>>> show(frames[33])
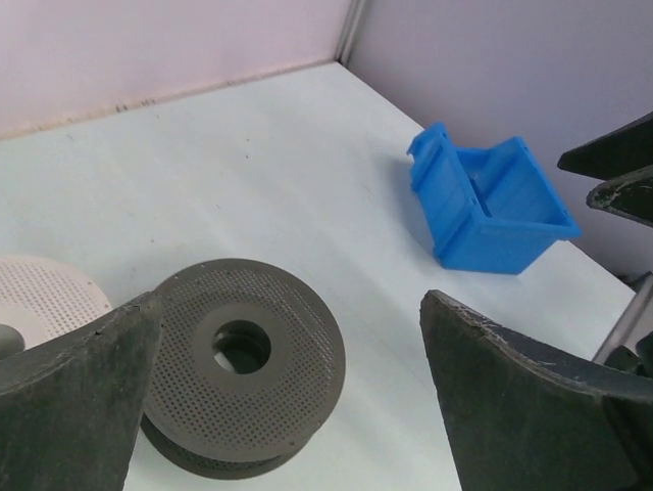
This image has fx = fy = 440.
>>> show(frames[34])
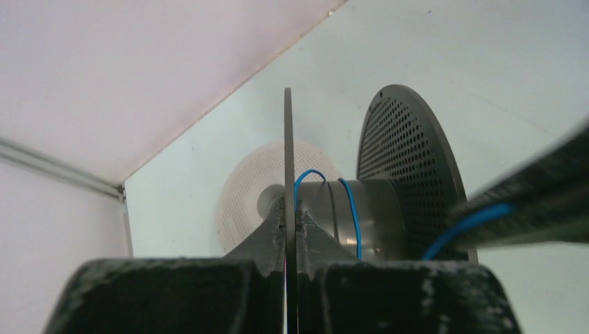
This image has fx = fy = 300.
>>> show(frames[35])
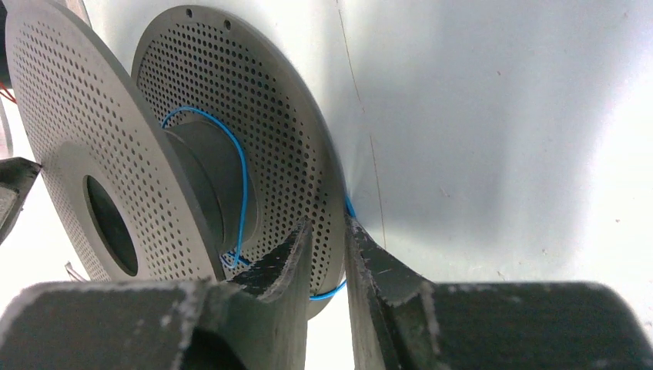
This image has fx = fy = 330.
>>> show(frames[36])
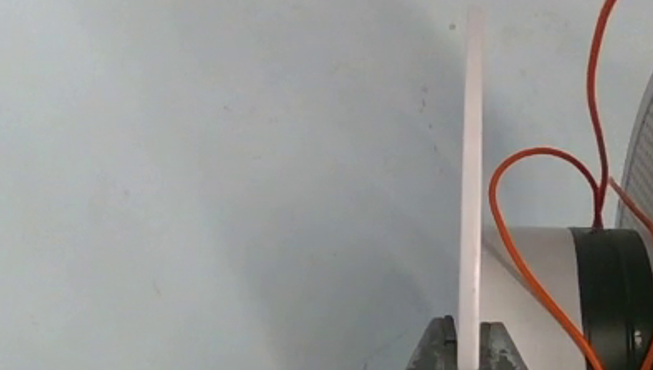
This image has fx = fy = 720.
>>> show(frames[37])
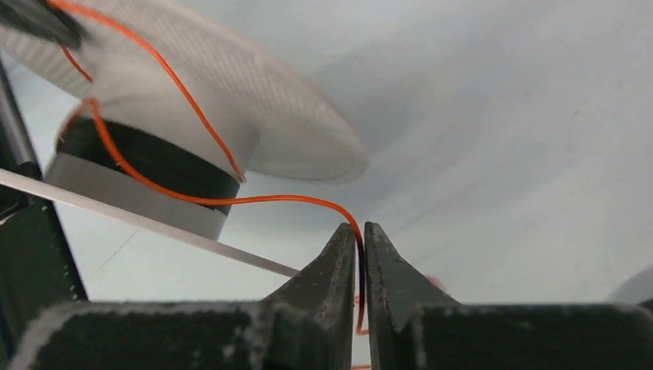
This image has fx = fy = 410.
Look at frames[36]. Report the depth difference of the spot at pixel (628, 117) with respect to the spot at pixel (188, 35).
-11.7 cm.
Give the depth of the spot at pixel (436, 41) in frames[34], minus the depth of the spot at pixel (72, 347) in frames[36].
8.6 cm.
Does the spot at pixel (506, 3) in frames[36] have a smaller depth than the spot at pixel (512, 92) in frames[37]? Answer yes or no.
No.
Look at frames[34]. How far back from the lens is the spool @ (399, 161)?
17.4 cm.
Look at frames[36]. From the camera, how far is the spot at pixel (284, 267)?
39.5 cm.
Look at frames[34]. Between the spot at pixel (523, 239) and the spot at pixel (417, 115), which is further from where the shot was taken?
The spot at pixel (417, 115).
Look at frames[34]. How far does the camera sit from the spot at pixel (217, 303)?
3.1 cm.
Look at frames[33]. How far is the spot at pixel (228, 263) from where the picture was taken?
45.1 cm.
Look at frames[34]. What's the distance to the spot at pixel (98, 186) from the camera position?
69.8 cm.
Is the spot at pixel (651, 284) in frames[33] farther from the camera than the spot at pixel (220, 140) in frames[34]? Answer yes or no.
Yes.
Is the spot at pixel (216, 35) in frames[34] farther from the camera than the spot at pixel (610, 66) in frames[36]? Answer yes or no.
Yes.
